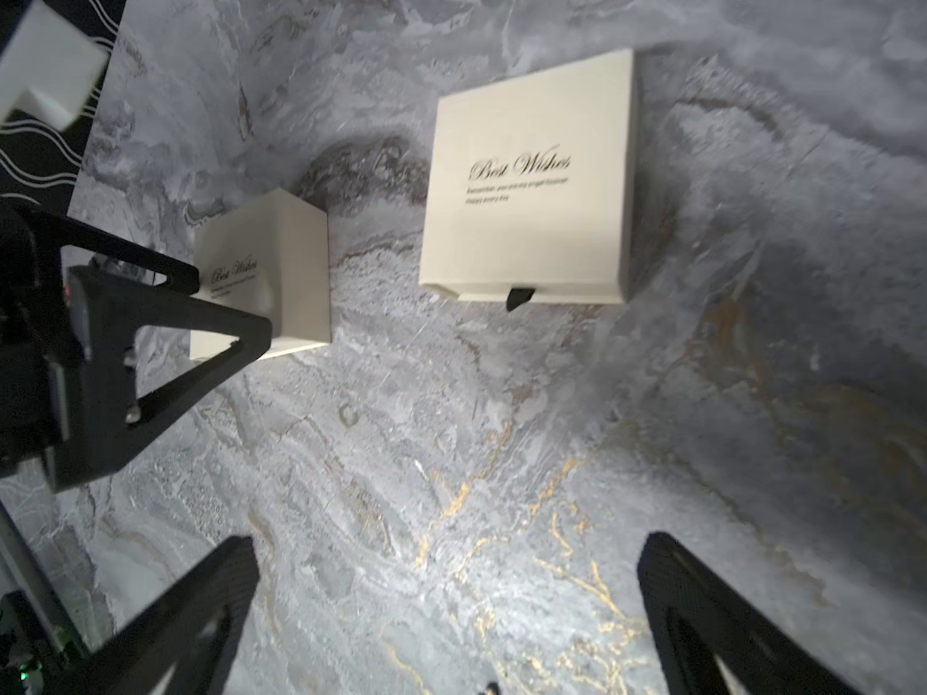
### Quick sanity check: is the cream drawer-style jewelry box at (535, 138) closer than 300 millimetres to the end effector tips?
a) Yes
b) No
a) Yes

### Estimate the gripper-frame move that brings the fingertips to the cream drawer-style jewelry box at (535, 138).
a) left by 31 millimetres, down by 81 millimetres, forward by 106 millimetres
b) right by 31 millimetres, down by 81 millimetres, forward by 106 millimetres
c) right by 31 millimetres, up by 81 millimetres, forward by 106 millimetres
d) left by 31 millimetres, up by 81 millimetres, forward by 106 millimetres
c) right by 31 millimetres, up by 81 millimetres, forward by 106 millimetres

